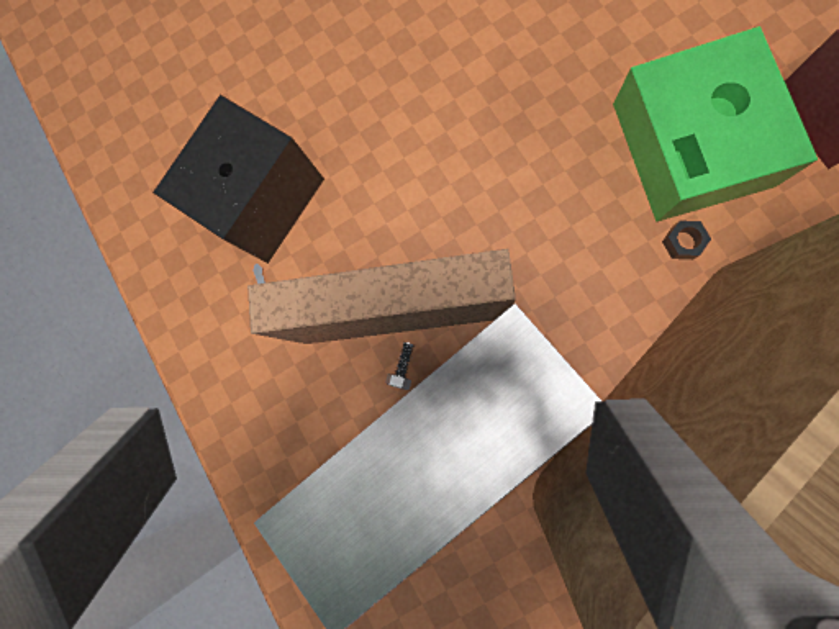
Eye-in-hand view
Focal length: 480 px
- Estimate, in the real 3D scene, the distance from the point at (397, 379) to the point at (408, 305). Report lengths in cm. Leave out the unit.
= 7
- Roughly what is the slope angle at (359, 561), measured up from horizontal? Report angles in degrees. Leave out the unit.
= 0
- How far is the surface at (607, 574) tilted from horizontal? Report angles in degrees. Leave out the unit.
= 90
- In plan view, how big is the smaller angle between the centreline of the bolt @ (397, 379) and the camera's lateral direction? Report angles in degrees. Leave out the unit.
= 74
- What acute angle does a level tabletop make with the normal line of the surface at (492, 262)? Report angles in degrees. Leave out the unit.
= 90
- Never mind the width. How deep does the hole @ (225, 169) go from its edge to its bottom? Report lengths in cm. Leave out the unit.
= 1
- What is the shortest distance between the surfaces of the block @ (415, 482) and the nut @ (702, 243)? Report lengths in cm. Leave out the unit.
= 10
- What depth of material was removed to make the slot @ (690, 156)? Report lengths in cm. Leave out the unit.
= 2
